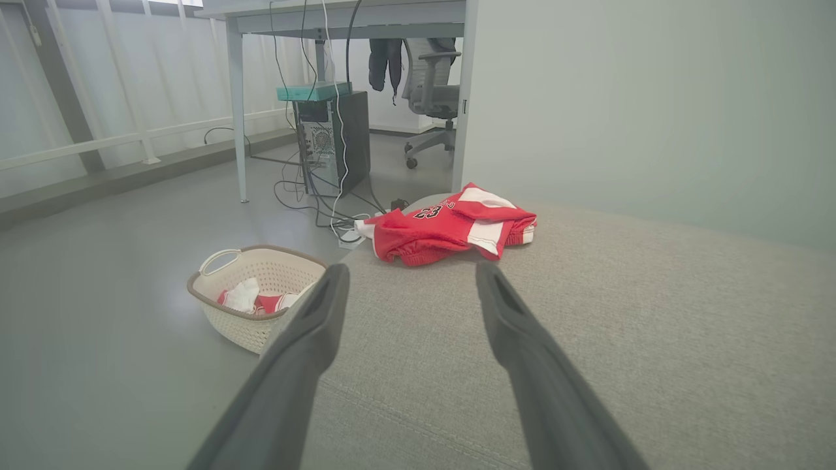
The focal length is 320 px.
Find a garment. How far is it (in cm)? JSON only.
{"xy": [474, 219], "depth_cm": 42.4}
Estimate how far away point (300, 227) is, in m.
1.36
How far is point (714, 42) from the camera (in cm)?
61.0
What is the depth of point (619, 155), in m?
0.78
